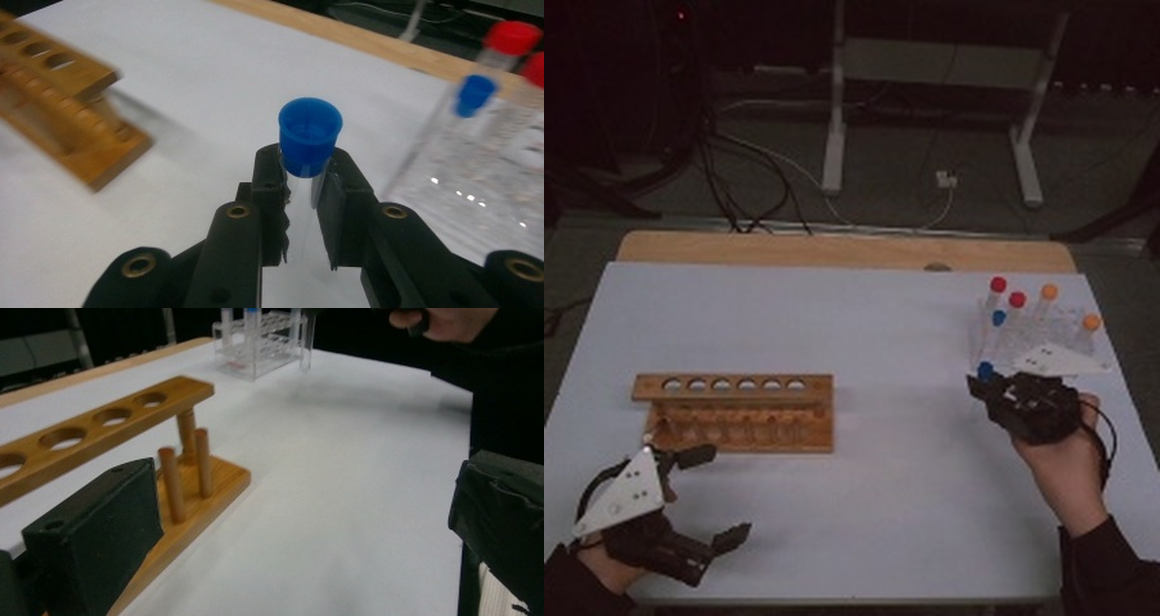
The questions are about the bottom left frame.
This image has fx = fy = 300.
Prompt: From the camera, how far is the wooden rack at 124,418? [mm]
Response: 190 mm, roughly.

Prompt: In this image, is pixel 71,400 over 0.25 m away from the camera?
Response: yep

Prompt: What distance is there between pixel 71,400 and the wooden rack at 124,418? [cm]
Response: Around 25.8 cm.

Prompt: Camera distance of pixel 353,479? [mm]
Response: Around 274 mm.

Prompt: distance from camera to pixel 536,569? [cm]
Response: I'd say 6.2 cm.

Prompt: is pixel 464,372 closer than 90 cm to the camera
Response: yep

